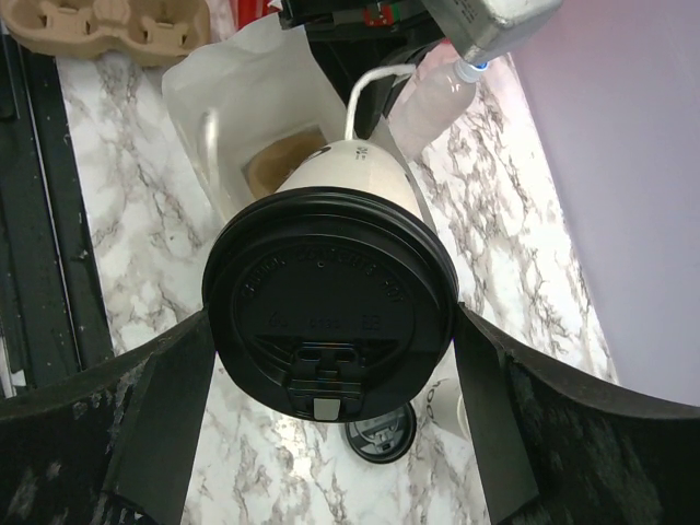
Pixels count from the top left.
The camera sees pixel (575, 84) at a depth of 67.4 cm.
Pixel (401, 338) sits 13.9 cm from the camera.
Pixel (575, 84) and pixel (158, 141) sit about 62.8 cm from each other.
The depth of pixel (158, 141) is 54.0 cm.
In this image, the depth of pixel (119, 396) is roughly 8.6 cm.
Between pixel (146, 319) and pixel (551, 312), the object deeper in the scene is pixel (551, 312).
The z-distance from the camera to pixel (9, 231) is 46.9 cm.
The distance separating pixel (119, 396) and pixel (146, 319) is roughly 45.3 cm.
